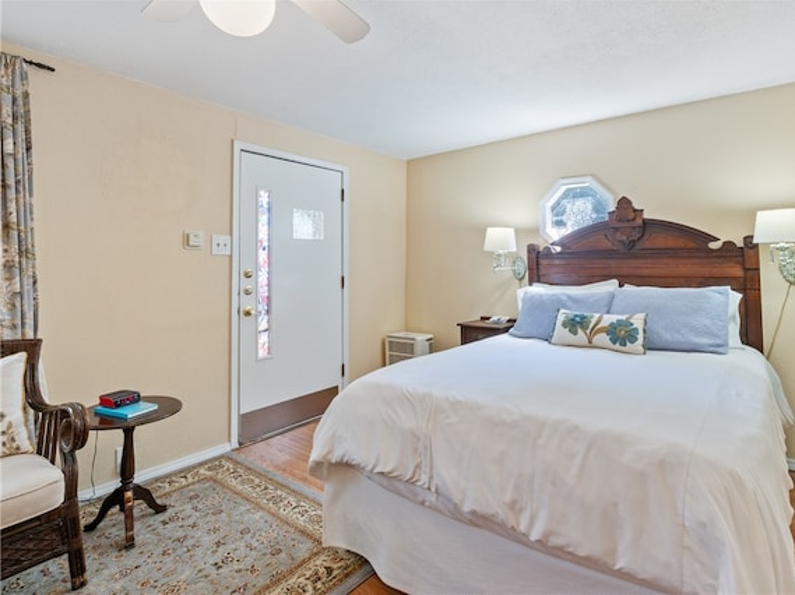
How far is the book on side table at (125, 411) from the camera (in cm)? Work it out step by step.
Endpoints: (93, 412), (158, 405)
Real span ≈ 30.0 cm
Span in the image = sqrt((158 - 93)^2 + (412 - 405)^2) = 65 px
Focal length ≈ 430 px
Distance from the camera = focal length * real span / span in the image = 430 * 30.0 / 65 = 198.5 cm
